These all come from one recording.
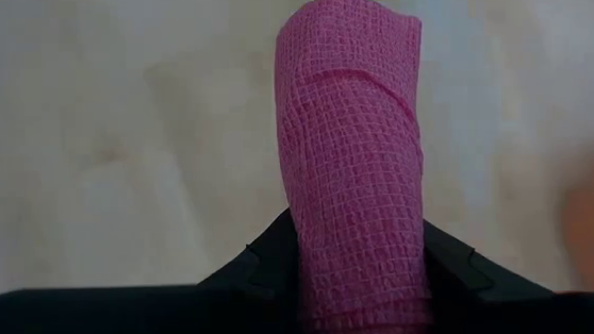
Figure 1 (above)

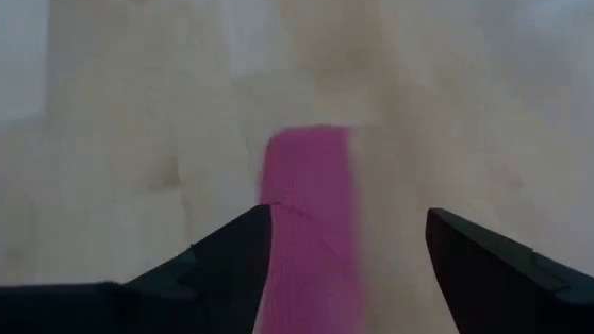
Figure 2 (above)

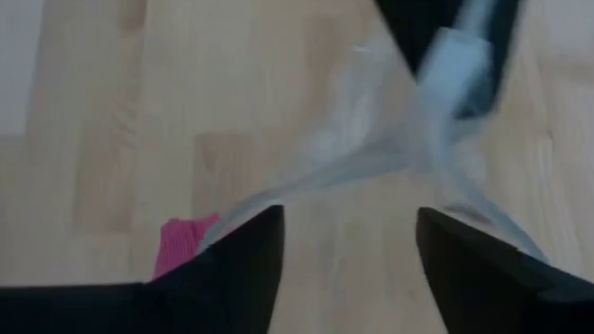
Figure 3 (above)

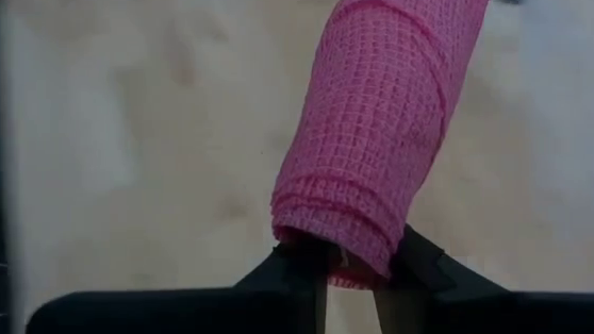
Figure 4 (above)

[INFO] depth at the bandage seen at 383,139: 7.4cm
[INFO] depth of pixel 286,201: 7.5cm
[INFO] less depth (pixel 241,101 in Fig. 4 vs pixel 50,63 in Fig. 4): pixel 241,101 in Fig. 4
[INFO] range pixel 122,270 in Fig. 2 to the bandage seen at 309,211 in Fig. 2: 10.7cm
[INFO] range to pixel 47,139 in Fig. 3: 26.6cm
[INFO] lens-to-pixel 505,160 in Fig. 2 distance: 19.3cm
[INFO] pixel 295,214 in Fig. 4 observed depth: 7.2cm
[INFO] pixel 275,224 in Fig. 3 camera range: 9.4cm
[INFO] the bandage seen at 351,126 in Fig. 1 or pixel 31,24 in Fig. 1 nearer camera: the bandage seen at 351,126 in Fig. 1
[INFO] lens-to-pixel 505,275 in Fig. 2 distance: 6.6cm
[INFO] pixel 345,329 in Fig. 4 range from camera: 26.0cm
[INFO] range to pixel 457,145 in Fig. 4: 30.1cm
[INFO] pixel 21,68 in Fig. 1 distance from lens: 30.9cm
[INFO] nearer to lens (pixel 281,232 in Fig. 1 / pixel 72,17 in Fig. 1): pixel 281,232 in Fig. 1
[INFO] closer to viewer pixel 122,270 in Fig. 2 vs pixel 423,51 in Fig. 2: pixel 122,270 in Fig. 2
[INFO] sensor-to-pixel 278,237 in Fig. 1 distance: 8.2cm
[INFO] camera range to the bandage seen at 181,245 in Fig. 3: 23.9cm
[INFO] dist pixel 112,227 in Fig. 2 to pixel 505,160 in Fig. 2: 23.0cm
